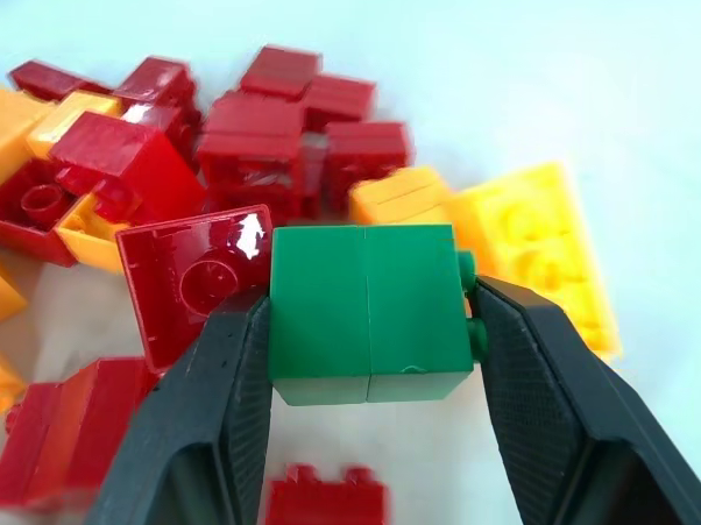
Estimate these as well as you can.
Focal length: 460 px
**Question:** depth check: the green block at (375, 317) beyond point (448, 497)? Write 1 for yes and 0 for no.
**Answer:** 0

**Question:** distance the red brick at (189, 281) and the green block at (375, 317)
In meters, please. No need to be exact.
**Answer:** around 0.04 m

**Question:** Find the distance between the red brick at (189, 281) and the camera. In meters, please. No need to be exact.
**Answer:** around 0.10 m

